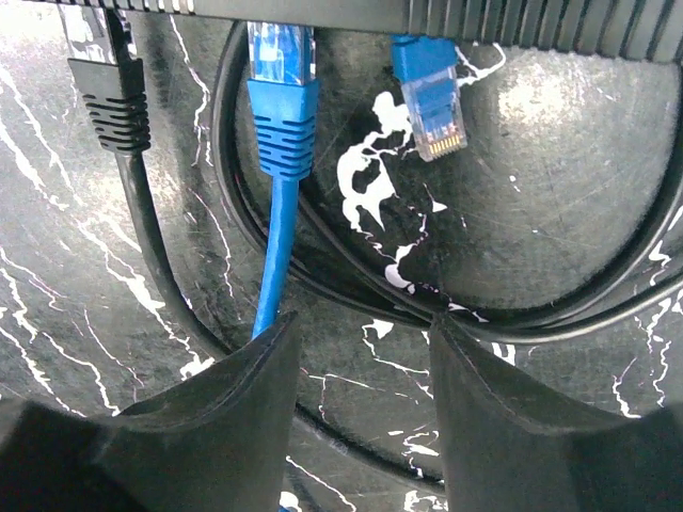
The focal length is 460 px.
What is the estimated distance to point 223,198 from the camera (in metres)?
0.14

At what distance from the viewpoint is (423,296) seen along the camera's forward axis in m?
0.15

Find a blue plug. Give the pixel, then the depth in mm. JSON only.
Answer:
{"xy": [282, 75], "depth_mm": 104}

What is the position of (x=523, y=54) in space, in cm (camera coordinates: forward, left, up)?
(11.0, -4.4, 4.9)

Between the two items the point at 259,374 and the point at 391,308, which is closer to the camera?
the point at 259,374

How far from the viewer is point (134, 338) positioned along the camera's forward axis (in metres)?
0.18

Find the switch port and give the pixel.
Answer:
(280, 15)

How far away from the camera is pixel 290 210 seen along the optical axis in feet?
0.41

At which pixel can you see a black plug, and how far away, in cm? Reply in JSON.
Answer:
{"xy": [97, 75], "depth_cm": 11.4}

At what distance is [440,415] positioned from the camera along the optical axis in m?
0.12

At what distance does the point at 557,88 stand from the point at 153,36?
0.10 metres

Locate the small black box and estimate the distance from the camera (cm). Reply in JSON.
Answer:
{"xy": [578, 24], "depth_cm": 7.3}

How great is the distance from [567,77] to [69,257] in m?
0.17

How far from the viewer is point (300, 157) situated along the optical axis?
0.12 metres

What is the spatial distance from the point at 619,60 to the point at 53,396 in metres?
0.25

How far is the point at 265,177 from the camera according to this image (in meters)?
0.14

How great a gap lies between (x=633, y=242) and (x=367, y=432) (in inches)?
5.10

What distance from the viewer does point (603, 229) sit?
13.2 cm

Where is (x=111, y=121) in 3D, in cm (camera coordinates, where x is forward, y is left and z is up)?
(12.1, 5.8, 3.4)

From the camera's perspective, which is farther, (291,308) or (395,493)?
(395,493)
